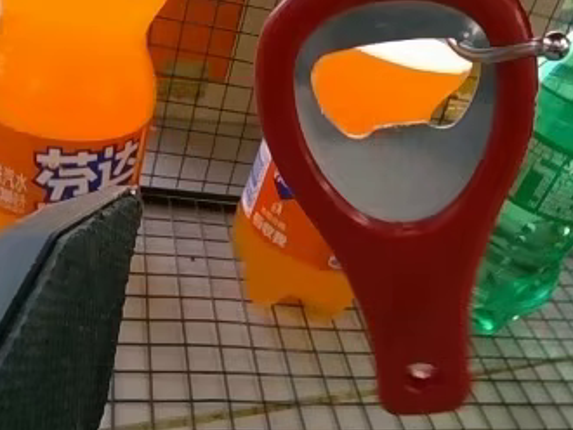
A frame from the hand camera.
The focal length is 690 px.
which of the red bottle opener seen at 396,160 and the surface at 238,300 does the camera see from farther away
Reply in plain English.
=> The surface at 238,300, it's more distant.
How far back from the lens is the surface at 235,6? Report lengths in mm. Reply in plain English.
=> Maybe 366 millimetres.
depth of the surface at 471,9
Report lengths in mm. Reply in plain English.
=> Roughly 103 millimetres.
